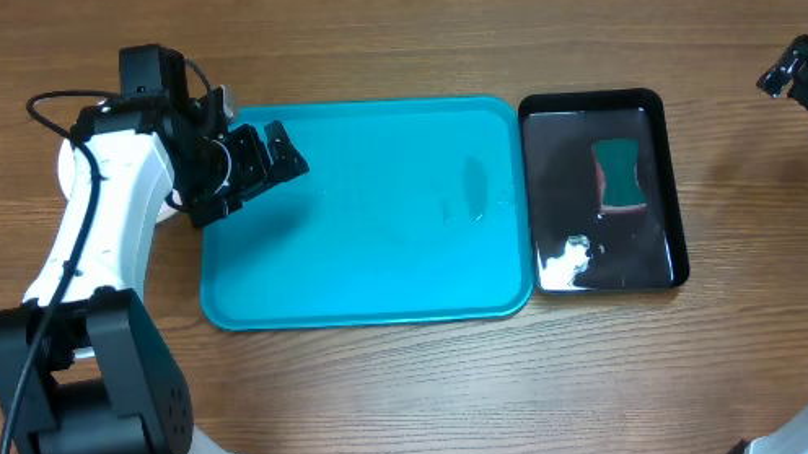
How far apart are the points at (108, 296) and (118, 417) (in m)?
0.074
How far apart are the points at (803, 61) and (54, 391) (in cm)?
73.6
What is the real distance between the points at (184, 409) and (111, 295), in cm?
10.4
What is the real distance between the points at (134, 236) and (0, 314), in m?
0.101
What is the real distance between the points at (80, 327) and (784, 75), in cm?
68.4
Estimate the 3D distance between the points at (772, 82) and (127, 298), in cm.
64.9
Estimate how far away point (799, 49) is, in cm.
76.0
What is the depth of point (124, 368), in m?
0.445
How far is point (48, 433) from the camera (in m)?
0.458
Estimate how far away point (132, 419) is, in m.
0.460
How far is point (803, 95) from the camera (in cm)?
74.1
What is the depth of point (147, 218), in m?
0.554
